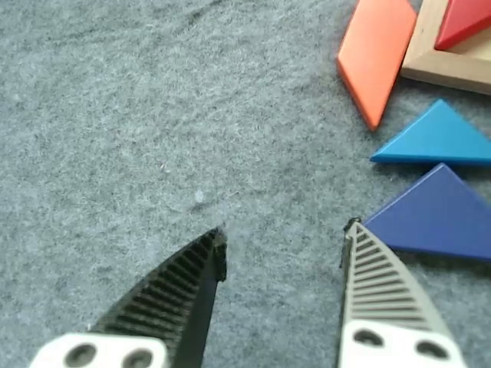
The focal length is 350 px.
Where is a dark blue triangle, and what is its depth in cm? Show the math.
Location: (437, 215)
Edge pixels: (425, 251), (436, 166)
Apparent size = sqrt((436 - 425)^2 + (251 - 166)^2) = 86 px
Actual size: about 3.1 cm
Distance = focal length * actual size / apparent size = 350 * 3.1 / 86 = 12.6 cm
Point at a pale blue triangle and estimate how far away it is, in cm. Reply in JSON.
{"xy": [437, 138], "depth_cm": 13.1}
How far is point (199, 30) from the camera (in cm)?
17.5
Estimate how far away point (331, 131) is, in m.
0.151
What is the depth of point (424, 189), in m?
0.129
